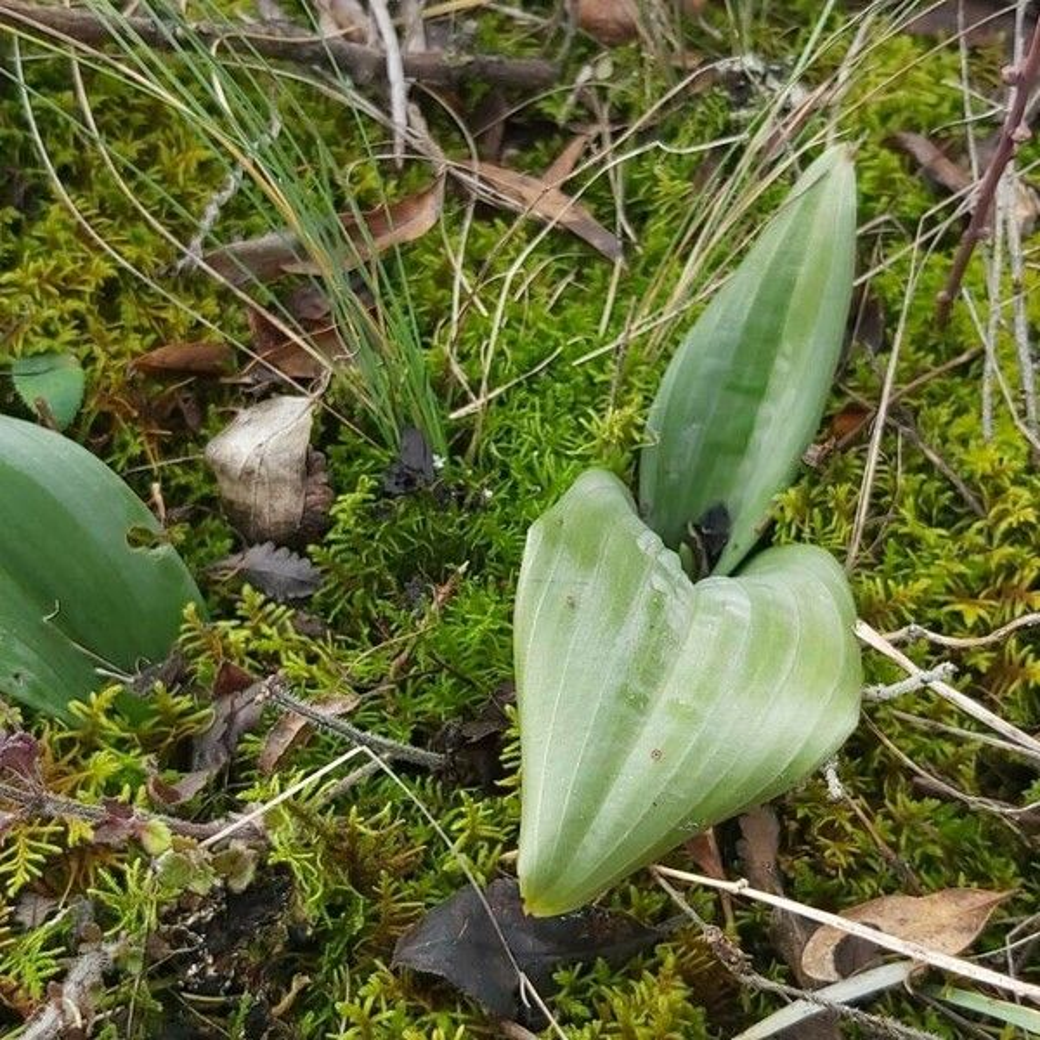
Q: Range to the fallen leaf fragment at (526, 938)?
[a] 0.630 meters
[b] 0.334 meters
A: [b]
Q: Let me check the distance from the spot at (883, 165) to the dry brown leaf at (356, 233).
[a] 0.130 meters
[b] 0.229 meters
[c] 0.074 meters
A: [a]
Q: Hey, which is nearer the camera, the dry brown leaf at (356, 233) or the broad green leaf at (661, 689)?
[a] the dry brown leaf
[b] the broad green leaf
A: [b]
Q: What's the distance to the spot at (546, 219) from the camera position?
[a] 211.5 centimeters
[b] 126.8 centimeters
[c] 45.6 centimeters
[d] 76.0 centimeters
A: [c]
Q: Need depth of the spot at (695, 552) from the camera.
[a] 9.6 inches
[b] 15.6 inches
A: [b]
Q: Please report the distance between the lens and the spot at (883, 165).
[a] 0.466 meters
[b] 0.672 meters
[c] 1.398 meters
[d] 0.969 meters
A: [a]
